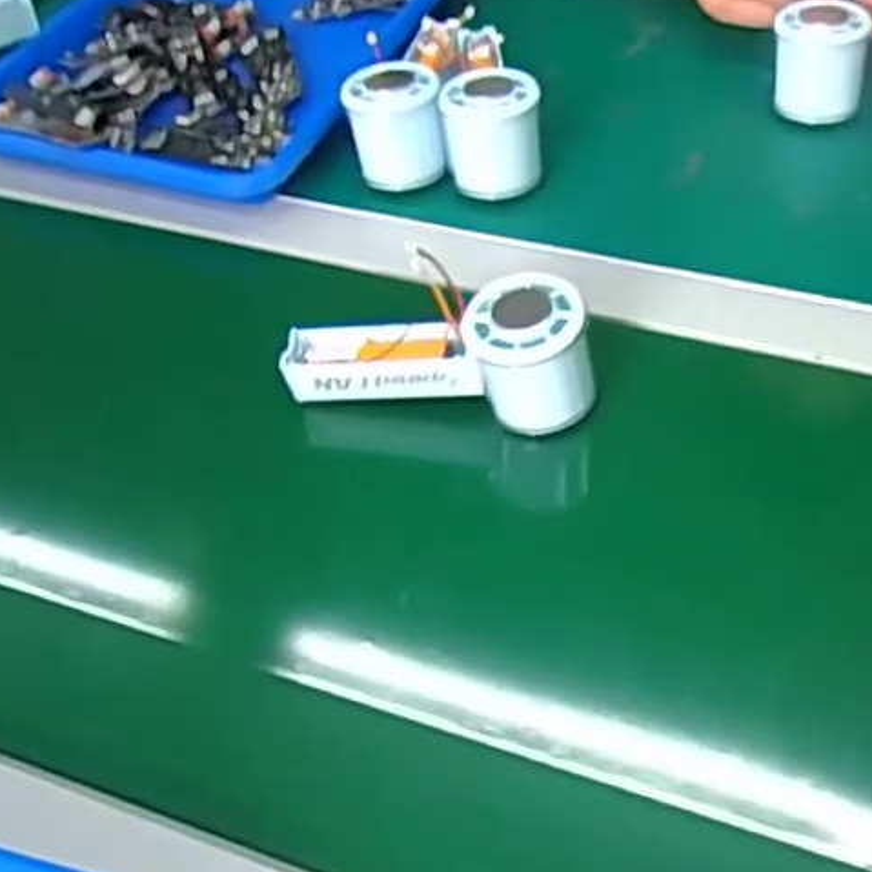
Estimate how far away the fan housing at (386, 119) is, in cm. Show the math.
Edge pixels: (393, 60), (393, 193)
Actual size ≈ 8.0 cm
Apparent size = 193 − 60 = 133 px
Focal length ≈ 1130 px
Depth = focal length × actual size / apparent size = 1130 × 8.0 / 133 = 68.0 cm
